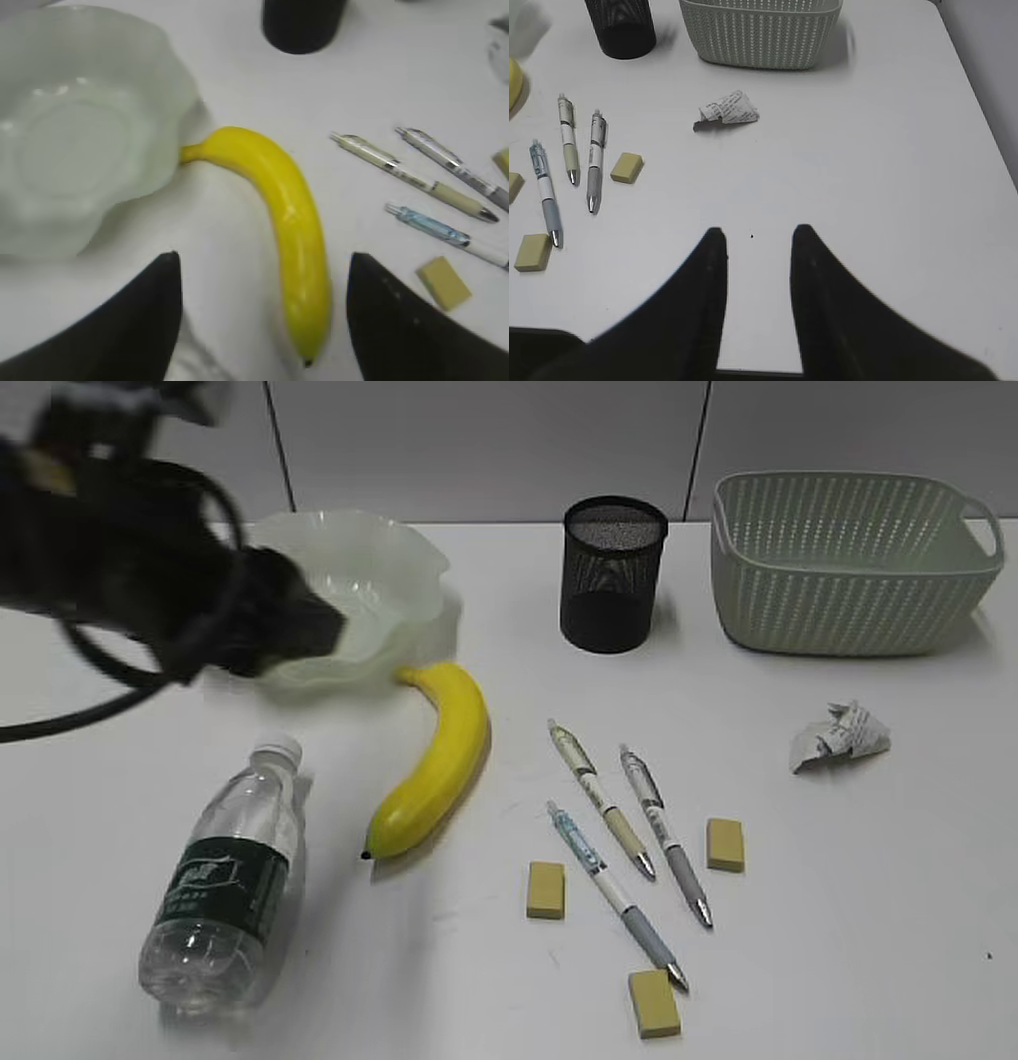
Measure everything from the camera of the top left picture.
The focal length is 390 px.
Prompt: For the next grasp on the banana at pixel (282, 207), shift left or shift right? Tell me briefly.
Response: The banana at pixel (282, 207)? right.

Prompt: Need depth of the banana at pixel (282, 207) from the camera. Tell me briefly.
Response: Somewhere near 27.5cm.

